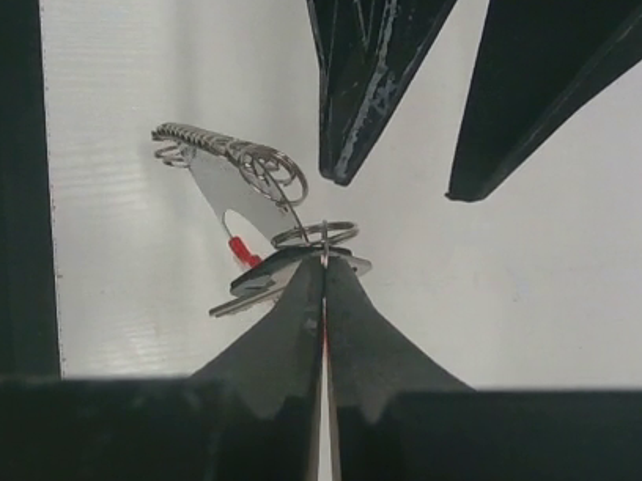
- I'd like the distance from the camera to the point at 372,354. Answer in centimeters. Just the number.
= 8.8
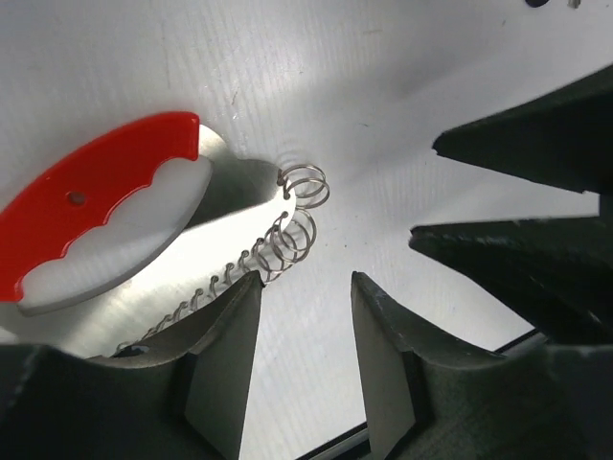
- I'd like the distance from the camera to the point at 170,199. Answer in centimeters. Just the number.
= 16.8
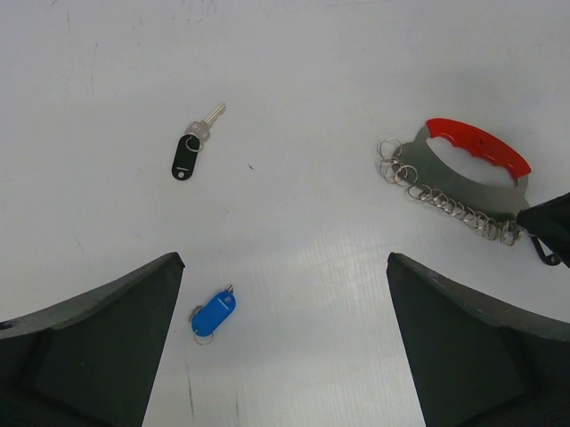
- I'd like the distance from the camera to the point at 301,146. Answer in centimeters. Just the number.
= 35.7
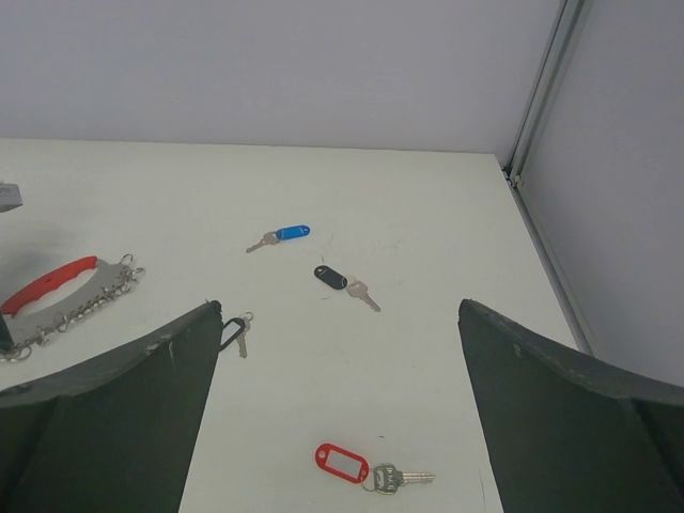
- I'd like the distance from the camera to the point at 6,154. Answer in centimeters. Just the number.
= 70.8
